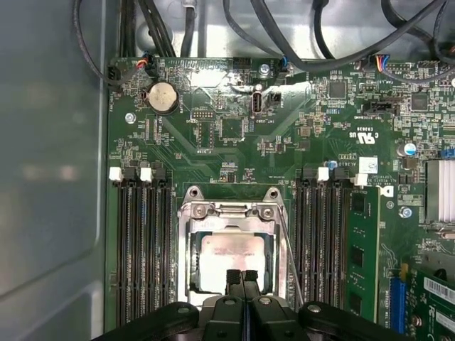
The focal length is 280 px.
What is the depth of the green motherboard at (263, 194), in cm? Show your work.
Physical size ≈ 22.3 cm
Edge pixels: (107, 194), (426, 194)
Apparent size = 426 - 107 = 319 px
Distance from the camera = focal length * physical size / apparent size = 280 * 22.3 / 319 = 19.6 cm
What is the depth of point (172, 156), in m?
0.199
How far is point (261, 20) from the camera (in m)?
0.149
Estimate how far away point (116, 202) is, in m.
0.198
